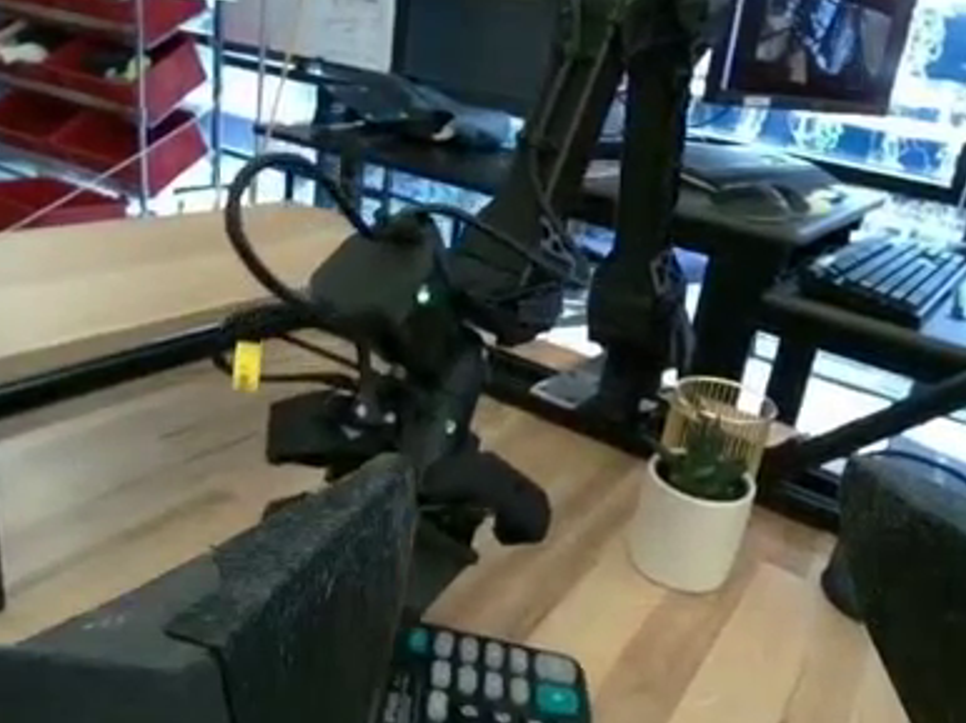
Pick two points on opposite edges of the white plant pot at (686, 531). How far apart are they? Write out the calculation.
Actual span ≈ 7.1 cm
Edges: (637, 512), (738, 540)
Span in pixels = √((738 − 637)² + (540 − 512)²) = 105 px
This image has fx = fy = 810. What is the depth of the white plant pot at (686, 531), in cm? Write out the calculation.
Depth = focal length × actual span ÷ span in pixels = 810 × 7.1 ÷ 105 = 54.8 cm
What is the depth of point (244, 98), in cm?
366.2
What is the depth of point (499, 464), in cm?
40.6
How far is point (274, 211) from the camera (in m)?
0.743
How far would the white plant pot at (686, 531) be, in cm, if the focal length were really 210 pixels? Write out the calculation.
Depth = focal length × actual span ÷ span in pixels = 210 × 7.1 ÷ 105 = 14.2 cm
